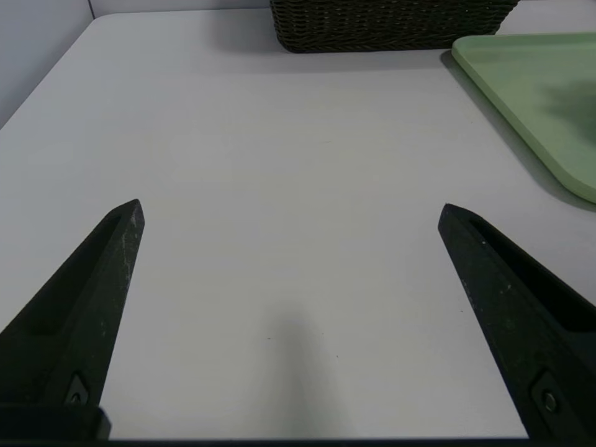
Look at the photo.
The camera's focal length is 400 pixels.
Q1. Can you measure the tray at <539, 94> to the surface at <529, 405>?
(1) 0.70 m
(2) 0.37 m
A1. (2)

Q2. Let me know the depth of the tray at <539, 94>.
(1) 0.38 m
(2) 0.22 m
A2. (1)

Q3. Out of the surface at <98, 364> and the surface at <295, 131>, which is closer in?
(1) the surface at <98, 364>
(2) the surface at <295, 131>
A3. (1)

